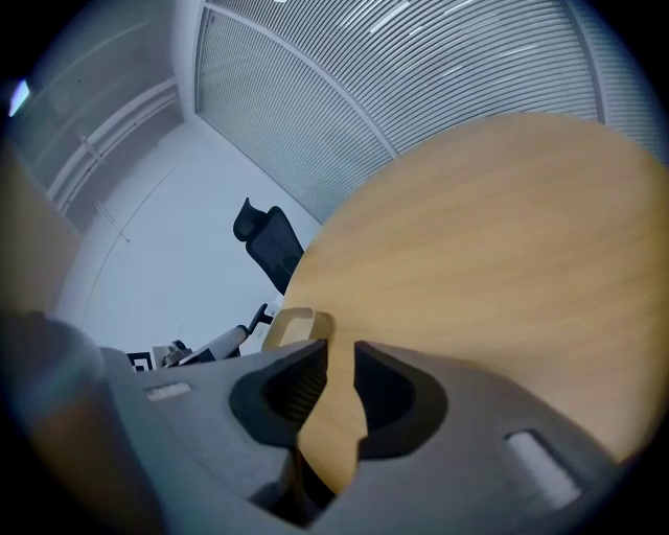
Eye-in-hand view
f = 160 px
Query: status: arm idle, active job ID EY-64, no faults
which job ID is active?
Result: Job EY-64
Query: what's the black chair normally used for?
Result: It's for sitting on, usually at a desk.
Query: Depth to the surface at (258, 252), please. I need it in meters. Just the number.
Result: 1.155
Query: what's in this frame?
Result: A wrist-camera view of a gripper with black fingertips over a light wood surface, with a black office chair and slatted blinds in the background.
